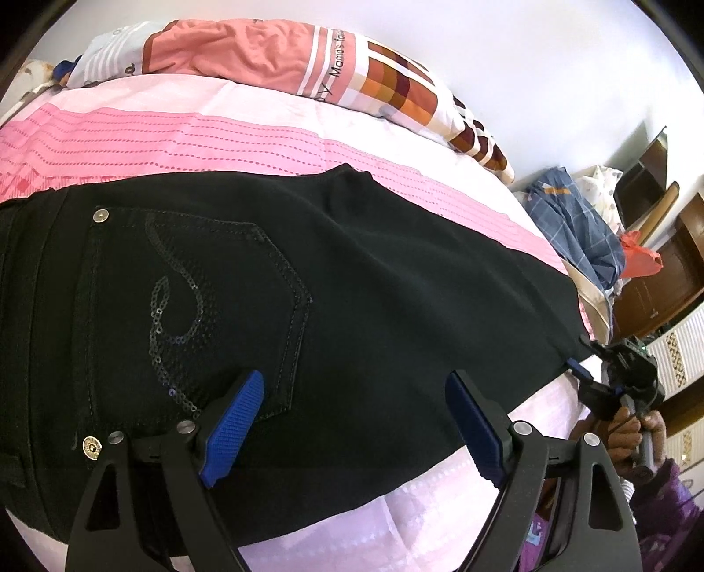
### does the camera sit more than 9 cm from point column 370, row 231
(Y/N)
Y

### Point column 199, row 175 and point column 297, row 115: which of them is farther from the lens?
point column 297, row 115

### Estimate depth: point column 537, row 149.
69.4 cm

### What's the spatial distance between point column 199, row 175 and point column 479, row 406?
20.7 cm

